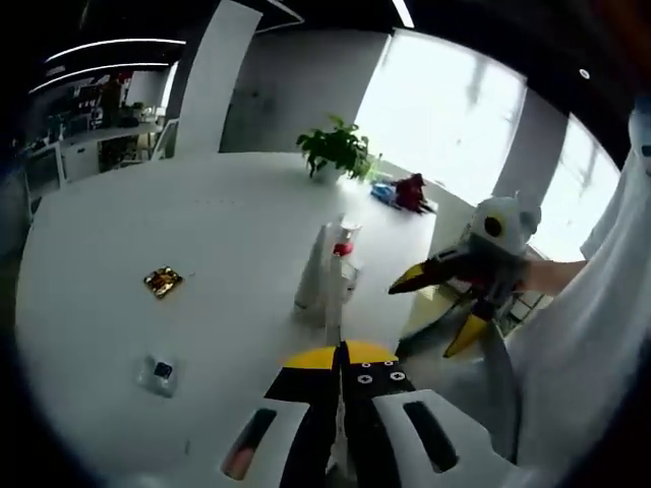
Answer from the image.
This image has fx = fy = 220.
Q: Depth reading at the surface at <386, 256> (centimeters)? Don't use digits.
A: sixty-two centimetres
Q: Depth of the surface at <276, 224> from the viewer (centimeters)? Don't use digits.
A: fifty-eight centimetres
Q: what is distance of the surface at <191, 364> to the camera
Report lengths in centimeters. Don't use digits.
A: twenty-one centimetres
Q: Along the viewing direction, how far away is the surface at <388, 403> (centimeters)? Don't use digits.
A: five centimetres
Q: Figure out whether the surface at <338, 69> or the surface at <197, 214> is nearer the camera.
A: the surface at <197, 214>
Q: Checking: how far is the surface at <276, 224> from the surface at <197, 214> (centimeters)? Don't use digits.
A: twenty-two centimetres
